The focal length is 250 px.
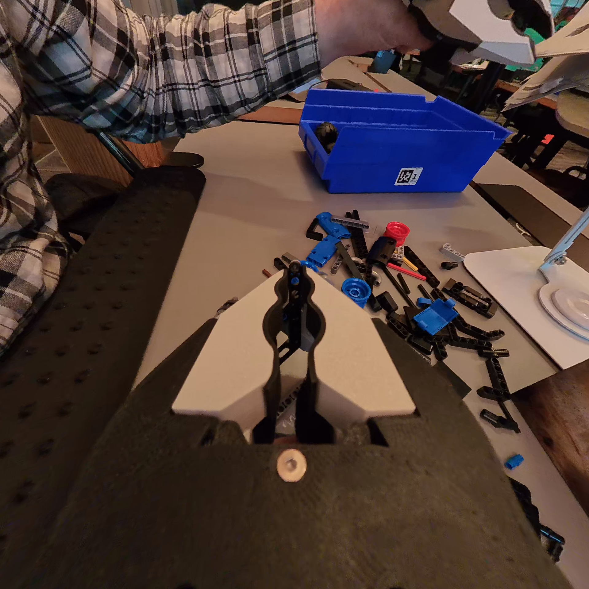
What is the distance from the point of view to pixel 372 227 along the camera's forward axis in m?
0.366

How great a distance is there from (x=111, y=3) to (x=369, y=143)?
0.321 metres

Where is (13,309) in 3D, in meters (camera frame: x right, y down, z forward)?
(-0.214, 0.012, 0.189)

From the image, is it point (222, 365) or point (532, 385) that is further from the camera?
point (532, 385)

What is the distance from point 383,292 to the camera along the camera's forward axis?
0.263 m

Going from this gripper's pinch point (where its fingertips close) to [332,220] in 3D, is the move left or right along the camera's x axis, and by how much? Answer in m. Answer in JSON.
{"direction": "right", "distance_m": 0.052}

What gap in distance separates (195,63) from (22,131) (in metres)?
0.191

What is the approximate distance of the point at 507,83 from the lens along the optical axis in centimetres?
174.8

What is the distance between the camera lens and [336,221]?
346mm

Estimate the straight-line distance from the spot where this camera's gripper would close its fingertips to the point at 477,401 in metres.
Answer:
0.197

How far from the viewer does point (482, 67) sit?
209.2 centimetres

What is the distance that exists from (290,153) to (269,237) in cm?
28.6

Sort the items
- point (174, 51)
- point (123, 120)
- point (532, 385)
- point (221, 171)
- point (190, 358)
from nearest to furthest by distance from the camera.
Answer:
point (190, 358), point (532, 385), point (174, 51), point (123, 120), point (221, 171)

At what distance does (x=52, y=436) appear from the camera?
0.154 m

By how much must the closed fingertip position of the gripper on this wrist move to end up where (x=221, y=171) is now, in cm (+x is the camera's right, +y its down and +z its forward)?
(-13.1, -20.4, 28.7)

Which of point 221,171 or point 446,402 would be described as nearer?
point 446,402

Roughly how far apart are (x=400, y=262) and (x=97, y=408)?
32.4 cm

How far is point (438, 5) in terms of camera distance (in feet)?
0.691

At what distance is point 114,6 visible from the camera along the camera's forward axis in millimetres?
251

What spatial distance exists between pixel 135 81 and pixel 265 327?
0.357 metres

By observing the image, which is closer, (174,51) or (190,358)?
(190,358)

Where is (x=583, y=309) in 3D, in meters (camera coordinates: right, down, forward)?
(0.321, 0.017, 0.274)

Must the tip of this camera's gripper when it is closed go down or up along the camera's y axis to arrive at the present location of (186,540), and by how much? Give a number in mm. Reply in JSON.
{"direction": "down", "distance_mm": 55}

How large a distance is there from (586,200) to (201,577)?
2.633m

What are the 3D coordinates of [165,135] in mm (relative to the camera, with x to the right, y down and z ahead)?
(-181, -223, 346)

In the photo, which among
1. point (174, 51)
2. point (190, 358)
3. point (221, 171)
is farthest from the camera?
point (221, 171)

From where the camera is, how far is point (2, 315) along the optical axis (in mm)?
182
